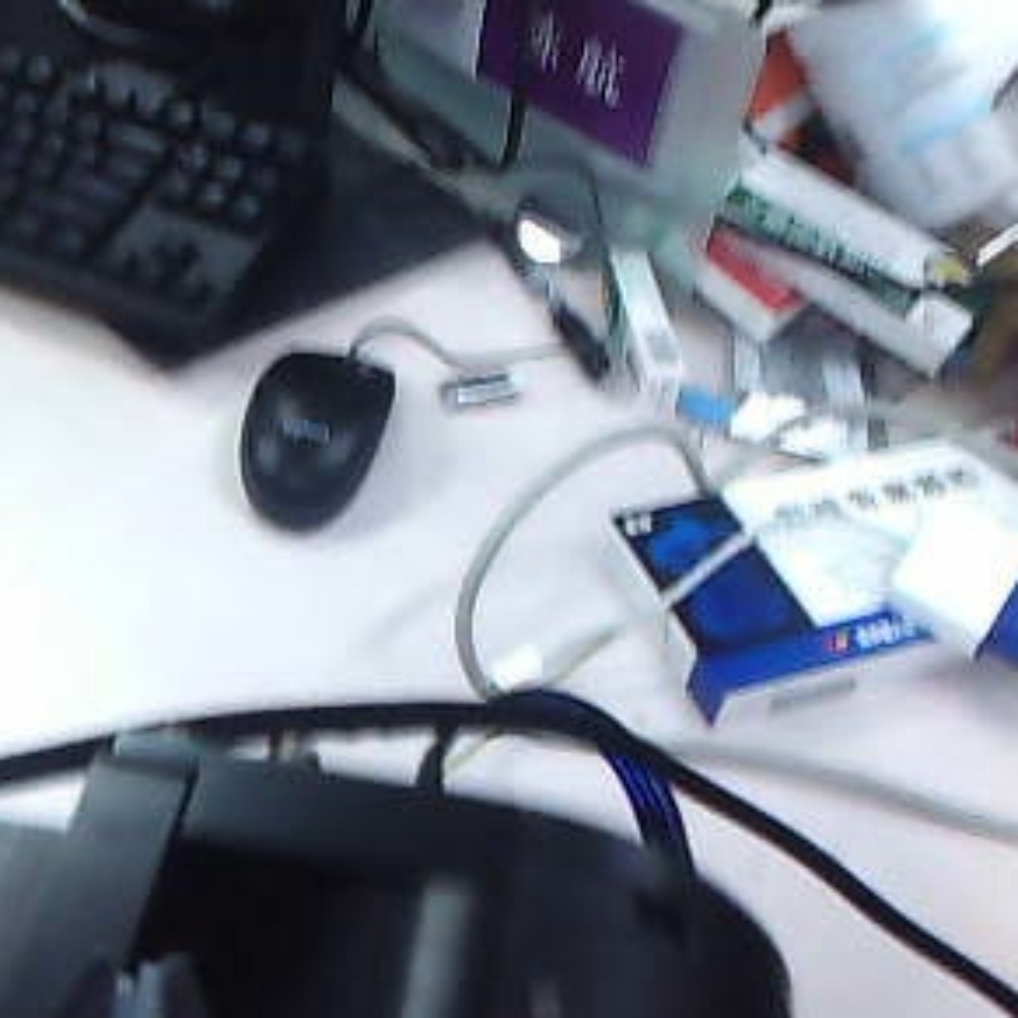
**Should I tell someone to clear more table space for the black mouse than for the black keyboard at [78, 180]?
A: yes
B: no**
B

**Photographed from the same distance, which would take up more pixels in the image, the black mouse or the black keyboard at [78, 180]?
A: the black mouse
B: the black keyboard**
B

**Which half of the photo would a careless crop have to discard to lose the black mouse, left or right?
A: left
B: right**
A

